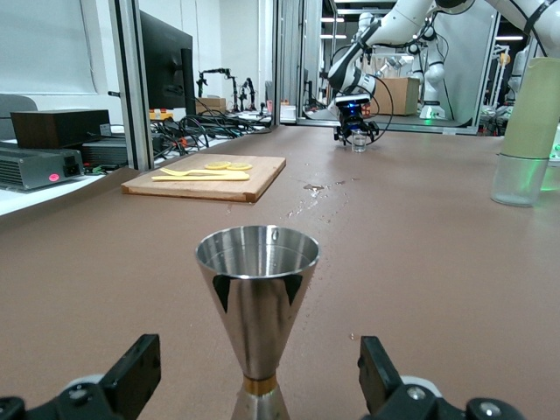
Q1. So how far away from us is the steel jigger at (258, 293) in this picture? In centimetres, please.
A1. 11.3 centimetres or so.

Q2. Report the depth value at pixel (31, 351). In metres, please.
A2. Around 0.233 metres.

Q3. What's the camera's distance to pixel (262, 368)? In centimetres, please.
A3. Roughly 13.9 centimetres from the viewpoint.

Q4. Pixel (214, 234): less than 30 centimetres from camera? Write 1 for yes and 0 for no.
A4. 1

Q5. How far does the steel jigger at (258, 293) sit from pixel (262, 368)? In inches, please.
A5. roughly 1.8 inches

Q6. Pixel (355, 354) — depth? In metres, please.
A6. It's about 0.238 metres away.

